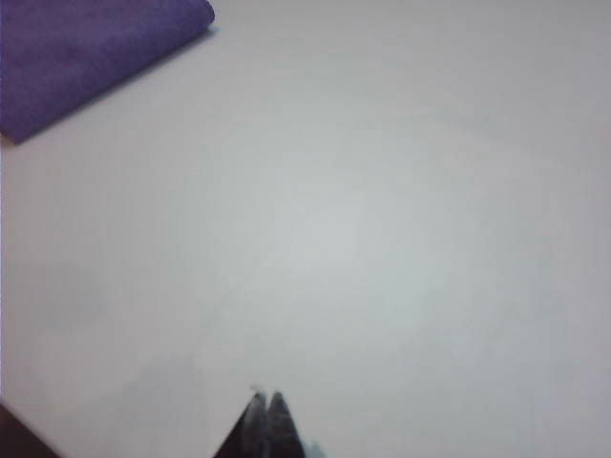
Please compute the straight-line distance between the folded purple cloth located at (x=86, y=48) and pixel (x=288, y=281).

Close to 19.2cm.

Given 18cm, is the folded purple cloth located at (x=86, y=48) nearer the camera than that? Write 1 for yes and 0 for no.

0

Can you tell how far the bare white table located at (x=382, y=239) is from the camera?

The bare white table located at (x=382, y=239) sits about 19.2cm away.

